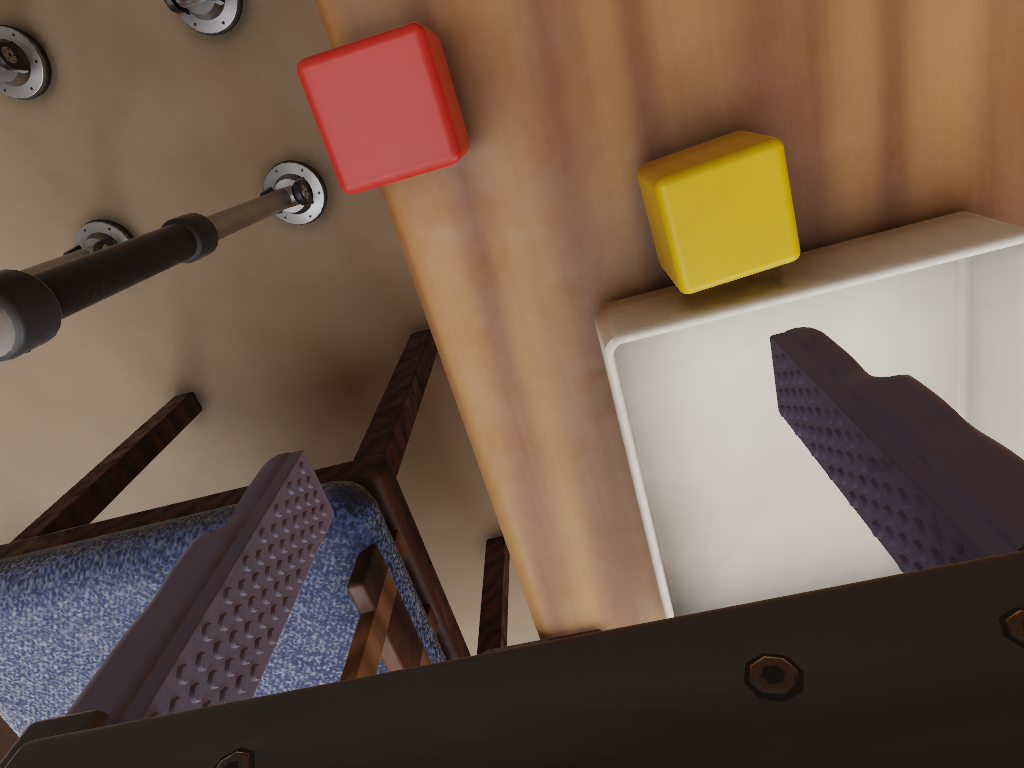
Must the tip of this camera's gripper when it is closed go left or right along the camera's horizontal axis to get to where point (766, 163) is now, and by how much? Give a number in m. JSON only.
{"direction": "right", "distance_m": 0.091}

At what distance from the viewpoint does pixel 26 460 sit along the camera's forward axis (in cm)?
124.2

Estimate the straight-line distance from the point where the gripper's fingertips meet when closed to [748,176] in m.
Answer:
0.155

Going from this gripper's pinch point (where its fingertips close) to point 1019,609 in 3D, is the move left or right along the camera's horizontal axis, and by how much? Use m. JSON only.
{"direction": "right", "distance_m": 0.036}

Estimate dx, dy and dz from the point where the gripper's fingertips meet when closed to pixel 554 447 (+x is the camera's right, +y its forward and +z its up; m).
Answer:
(0.018, 0.202, -0.024)

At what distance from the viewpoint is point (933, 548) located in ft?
0.285

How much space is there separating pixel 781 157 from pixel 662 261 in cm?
6.7

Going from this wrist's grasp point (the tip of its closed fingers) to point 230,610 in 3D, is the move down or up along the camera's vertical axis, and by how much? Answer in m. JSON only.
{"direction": "down", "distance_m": 0.029}

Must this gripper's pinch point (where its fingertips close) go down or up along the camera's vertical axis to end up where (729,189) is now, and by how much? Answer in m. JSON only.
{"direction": "up", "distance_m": 0.086}

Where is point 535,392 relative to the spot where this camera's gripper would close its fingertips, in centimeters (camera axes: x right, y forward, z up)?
(0.7, 18.8, 0.6)

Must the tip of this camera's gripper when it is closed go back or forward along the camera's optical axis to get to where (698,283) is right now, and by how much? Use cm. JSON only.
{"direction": "forward", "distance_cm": 11.1}

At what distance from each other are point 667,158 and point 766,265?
64 millimetres

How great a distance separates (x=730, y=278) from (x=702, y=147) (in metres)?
0.059

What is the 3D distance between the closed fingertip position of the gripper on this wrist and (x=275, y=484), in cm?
6.0

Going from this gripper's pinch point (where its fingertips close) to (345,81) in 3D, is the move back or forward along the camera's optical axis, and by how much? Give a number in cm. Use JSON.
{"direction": "forward", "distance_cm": 8.1}

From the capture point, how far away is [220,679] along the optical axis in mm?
106

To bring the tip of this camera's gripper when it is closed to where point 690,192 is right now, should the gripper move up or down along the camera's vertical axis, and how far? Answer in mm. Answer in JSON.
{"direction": "up", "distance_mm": 85}

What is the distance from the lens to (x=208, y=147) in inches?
39.12

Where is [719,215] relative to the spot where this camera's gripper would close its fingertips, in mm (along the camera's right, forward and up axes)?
(76, 99, 77)

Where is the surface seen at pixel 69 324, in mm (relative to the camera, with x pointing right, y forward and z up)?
(-774, 1122, 104)
